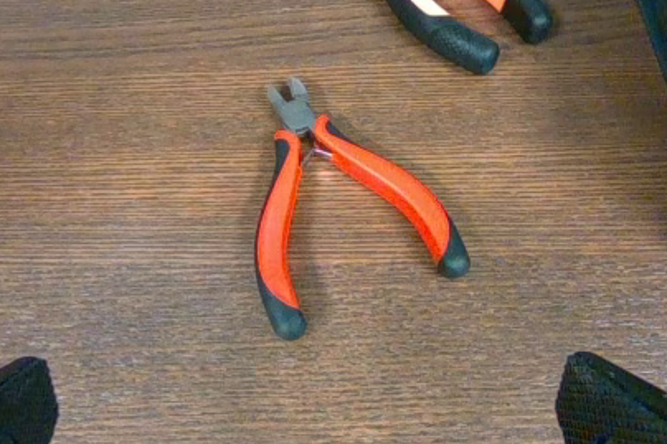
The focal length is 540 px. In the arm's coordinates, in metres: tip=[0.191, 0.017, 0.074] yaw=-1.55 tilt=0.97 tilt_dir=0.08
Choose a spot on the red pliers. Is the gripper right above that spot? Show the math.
Red pliers: pixel (380, 175)
Going straight down, the gripper lands at: (327, 432)
Gap right in the image ≈ 0.021 m
Gap up in the image ≈ 0.089 m
Image right, in the arm's axes = (cos(yaw), sin(yaw)) = (cos(-1.55), sin(-1.55)) = (0.021, -1.000)
Image up, in the arm's axes = (-sin(yaw), cos(yaw)) = (1.000, 0.021)
Move = gap right × image right + gap up × image up = 0.021 × (0.021, -1.000) + 0.089 × (1.000, 0.021) = (0.089, -0.019) m
New position = tip + move = (0.191, 0.017) + (0.089, -0.019) = (0.280, -0.002) m
Distance to move = √(0.089² + (-0.019)²) = 0.091 m
Lined up (within 0.02 m)? 0.091 ≥ 0.02, so no
